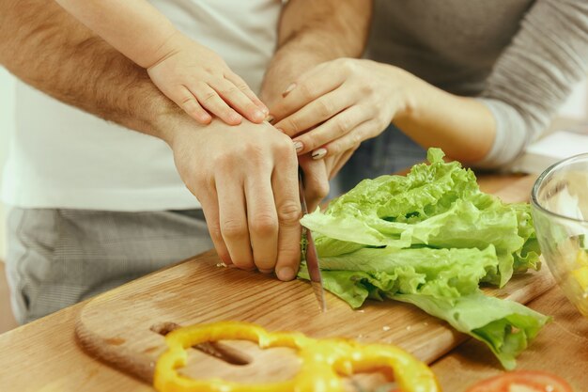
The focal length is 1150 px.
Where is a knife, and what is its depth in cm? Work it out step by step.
Position in the image: (311, 251)
Edges: (298, 170), (322, 311)
Size in pixels = √((322 − 298)² + (311 − 170)²) = 143 px
True size ≈ 11.0 cm
Distance from the camera = focal length × true size / size in pixels = 1150 × 11.0 / 143 = 88.5 cm
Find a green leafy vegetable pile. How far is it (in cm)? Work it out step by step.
Position in the image: (432, 250)
Edges: (316, 211), (547, 318)
Size in pixels = √((547 − 316)² + (318 − 211)²) = 255 px
True size ≈ 19.5 cm
Distance from the camera = focal length × true size / size in pixels = 1150 × 19.5 / 255 = 87.9 cm
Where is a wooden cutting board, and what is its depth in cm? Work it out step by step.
Position in the image: (260, 304)
Edges: (76, 326), (549, 285)
Size in pixels = √((549 − 76)² + (326 − 285)²) = 475 px
True size ≈ 35.1 cm
Distance from the camera = focal length × true size / size in pixels = 1150 × 35.1 / 475 = 85.0 cm
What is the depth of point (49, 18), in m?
1.033
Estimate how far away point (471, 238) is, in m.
0.875
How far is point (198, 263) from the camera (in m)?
0.941
